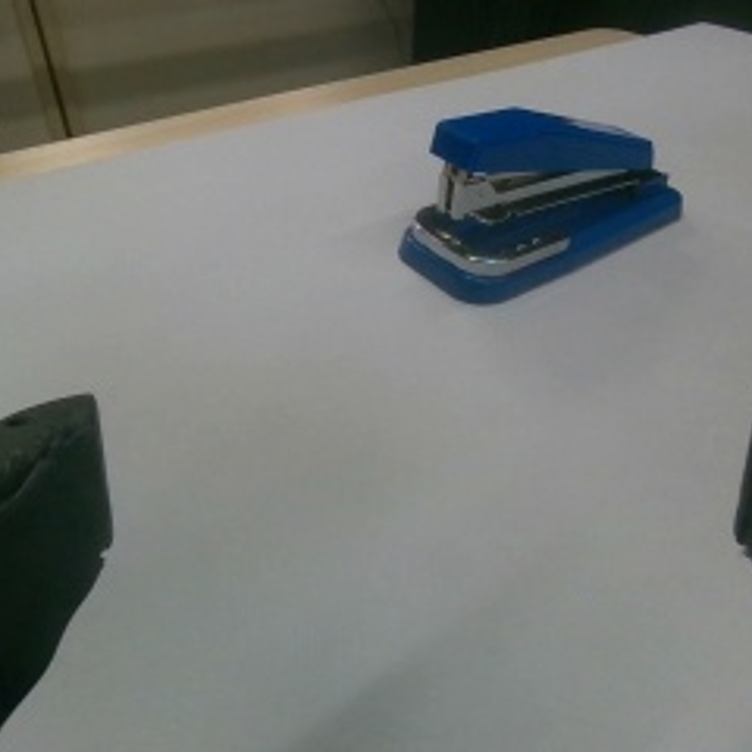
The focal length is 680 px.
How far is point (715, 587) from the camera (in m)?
0.169
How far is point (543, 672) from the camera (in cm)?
15.3
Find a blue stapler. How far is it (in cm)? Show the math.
Pixel: (556, 192)
Edge pixels: (403, 246), (632, 135)
Size in the image = sqrt((632 - 403)**2 + (246 - 135)**2) = 254 px
True size ~ 10.8 cm
Distance from the camera = focal length * true size / size in the image = 680 * 10.8 / 254 = 28.9 cm
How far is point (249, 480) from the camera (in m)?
0.196
